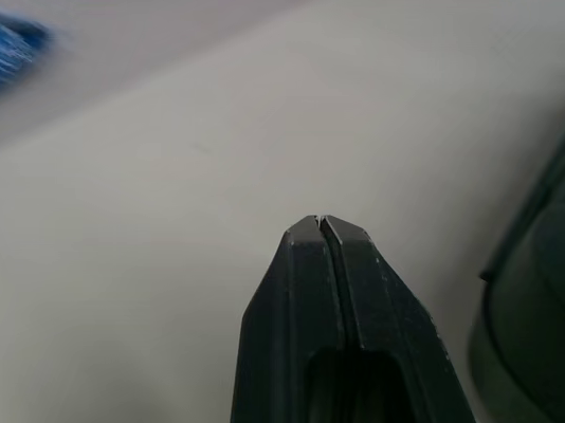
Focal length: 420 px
> Given the spot at pixel (272, 275) and the spot at pixel (38, 38), return the one closer to the camera.
The nearer one is the spot at pixel (272, 275).
> Given the spot at pixel (368, 250) and the spot at pixel (16, 34), return the one closer to the camera.
The nearer one is the spot at pixel (368, 250).
> How far is the spot at pixel (283, 252) from me, looking through this camera?
Somewhere near 0.074m.
> Tell me how far it is between the spot at pixel (304, 276) and the spot at pixel (272, 275).
Looks like 0.006m.
> Distance of the spot at pixel (38, 38) relative to the spot at pixel (368, 250)?
Roughly 0.260m.
